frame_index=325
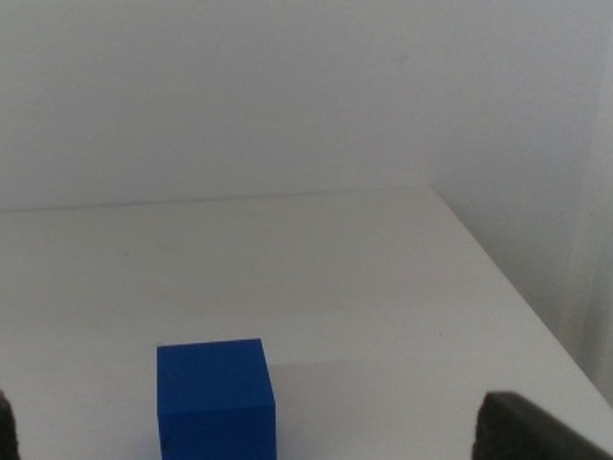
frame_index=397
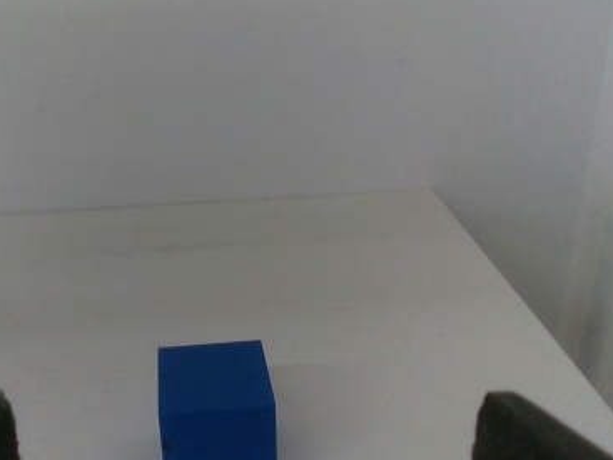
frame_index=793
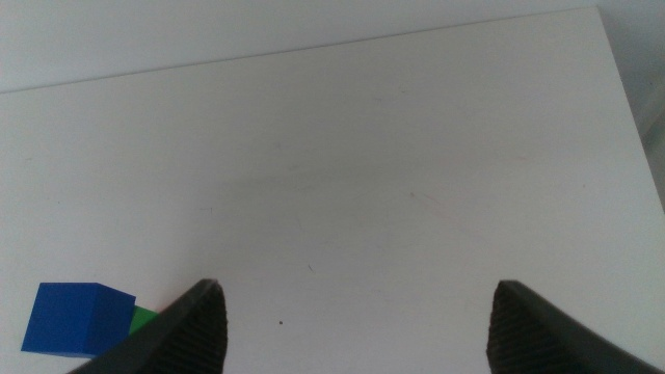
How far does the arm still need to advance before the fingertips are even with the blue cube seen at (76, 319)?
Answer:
roughly 202 mm
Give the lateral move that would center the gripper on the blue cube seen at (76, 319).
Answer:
left 202 mm
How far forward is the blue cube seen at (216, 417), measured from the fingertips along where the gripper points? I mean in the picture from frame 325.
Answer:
roughly 169 mm
